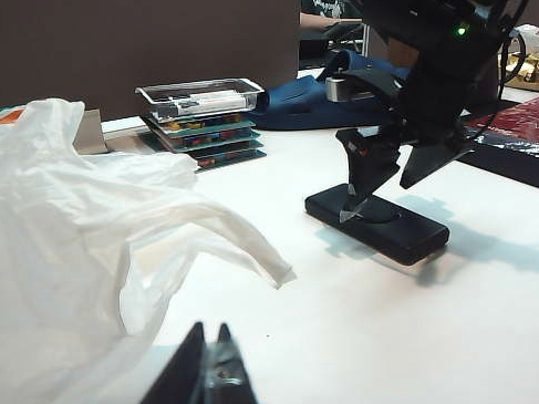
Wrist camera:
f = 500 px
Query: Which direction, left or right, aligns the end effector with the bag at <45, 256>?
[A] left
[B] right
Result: A
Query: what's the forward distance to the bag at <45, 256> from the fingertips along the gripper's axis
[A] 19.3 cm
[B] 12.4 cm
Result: B
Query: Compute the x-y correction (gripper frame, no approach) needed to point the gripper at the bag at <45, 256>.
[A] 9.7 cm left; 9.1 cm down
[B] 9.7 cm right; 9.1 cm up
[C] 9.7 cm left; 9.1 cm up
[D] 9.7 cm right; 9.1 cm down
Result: A
